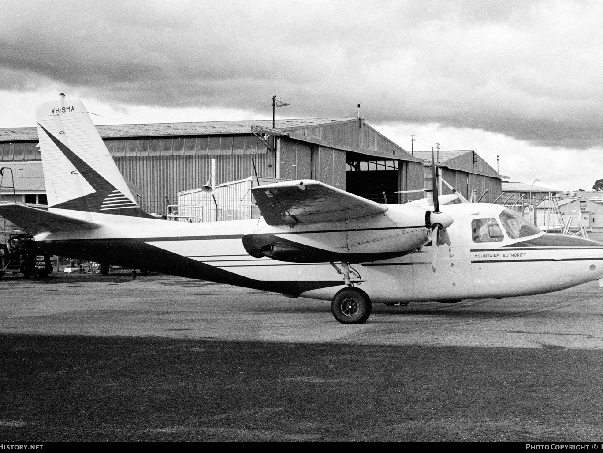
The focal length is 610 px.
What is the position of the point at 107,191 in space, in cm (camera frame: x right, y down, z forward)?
(-471, -84, 1495)

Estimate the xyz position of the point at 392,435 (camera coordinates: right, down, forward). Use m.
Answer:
(0.80, 1.84, 5.38)

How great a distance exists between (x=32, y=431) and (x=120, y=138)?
40571 mm

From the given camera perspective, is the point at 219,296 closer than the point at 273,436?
No

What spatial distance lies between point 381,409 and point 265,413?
3.86 ft

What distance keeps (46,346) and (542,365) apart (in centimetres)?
750

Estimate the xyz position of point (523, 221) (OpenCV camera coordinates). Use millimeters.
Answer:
(5046, -115, 13775)

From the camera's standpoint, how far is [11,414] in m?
6.05

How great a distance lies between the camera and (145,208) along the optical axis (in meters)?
39.9

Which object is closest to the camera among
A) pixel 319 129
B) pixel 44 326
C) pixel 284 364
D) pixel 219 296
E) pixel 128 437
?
pixel 128 437

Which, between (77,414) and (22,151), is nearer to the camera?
(77,414)

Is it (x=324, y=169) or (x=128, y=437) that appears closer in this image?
(x=128, y=437)

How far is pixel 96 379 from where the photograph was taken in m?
7.60

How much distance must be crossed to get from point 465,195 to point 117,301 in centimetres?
5468

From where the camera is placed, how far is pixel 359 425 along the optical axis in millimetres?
5682

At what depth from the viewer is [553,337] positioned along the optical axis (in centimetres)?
1044

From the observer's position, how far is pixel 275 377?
768 centimetres

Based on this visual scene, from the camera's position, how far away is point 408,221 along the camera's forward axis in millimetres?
12508

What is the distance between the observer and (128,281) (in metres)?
23.8

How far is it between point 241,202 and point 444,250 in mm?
19266

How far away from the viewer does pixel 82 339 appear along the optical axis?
34.7ft

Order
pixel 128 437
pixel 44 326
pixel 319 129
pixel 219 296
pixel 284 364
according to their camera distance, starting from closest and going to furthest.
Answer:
pixel 128 437 → pixel 284 364 → pixel 44 326 → pixel 219 296 → pixel 319 129

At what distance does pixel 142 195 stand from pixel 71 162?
28.7 m
